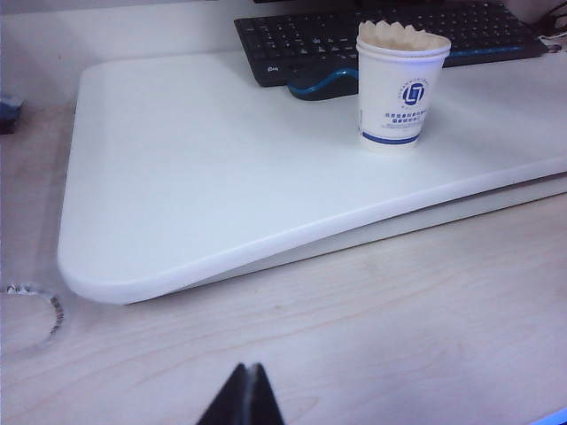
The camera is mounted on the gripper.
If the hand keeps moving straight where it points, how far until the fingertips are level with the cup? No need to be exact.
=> 25 centimeters ahead.
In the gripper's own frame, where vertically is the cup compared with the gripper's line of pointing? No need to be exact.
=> Approximately 2 centimeters up.
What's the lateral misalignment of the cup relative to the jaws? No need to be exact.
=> Maybe 9 centimeters right.
